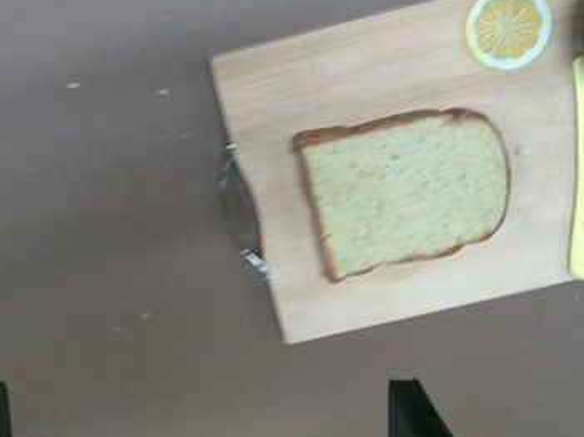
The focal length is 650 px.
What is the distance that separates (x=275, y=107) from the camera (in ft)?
1.500

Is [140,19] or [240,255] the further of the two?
[240,255]

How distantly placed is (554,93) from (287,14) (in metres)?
0.201

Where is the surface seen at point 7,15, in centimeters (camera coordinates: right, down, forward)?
(-19.7, -14.0, 41.9)

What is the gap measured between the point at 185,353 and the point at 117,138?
0.618 ft

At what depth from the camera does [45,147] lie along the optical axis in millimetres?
458

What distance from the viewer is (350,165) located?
1.528 ft

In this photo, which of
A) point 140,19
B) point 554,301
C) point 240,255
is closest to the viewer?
point 140,19

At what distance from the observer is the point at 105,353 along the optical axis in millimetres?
529

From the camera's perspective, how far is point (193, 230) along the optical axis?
49.3 centimetres

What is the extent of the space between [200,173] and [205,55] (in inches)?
3.47

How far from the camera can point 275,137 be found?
466mm

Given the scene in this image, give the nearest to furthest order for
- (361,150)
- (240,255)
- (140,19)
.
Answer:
(140,19)
(361,150)
(240,255)

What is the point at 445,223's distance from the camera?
0.498 meters

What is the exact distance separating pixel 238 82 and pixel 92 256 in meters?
0.179

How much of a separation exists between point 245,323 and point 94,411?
15.4 centimetres

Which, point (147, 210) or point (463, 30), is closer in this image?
point (463, 30)

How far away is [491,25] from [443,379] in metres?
0.293

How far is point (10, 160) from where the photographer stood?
460 mm

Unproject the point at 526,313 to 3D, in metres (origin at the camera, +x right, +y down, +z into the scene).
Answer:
(0.188, 0.075, 0.544)

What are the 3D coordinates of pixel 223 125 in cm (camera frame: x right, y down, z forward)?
(-5.0, -6.8, 46.4)

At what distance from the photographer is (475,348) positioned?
553 mm
